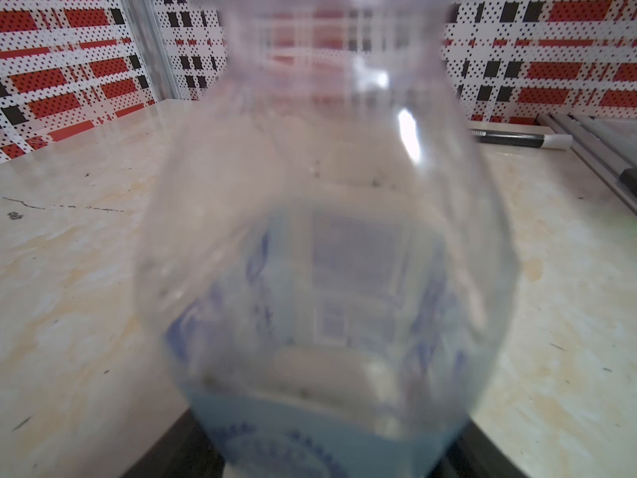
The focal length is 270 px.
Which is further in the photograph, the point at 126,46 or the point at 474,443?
the point at 126,46

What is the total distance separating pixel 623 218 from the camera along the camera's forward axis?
229 millimetres

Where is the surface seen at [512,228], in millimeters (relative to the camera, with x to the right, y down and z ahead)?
(161, -8, 221)

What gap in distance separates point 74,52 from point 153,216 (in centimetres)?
41.7

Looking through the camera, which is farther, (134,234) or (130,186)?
(130,186)

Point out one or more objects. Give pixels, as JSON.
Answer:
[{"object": "clear bottle", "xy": [319, 249]}]

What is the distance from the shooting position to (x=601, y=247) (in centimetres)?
20.2

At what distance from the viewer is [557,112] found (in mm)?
430

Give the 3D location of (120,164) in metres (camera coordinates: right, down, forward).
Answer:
(-0.248, -0.088, 0.339)

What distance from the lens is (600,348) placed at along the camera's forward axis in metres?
0.144

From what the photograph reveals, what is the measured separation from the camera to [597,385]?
13.0 centimetres

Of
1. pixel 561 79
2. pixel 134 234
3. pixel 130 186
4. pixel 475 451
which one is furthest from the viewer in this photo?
pixel 561 79

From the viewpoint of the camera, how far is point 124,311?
17.5cm

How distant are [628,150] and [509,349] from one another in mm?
364

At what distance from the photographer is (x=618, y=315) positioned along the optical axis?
6.24 inches

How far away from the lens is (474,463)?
6.0 cm

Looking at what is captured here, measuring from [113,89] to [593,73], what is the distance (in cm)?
80.1

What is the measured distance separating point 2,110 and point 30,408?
464 millimetres
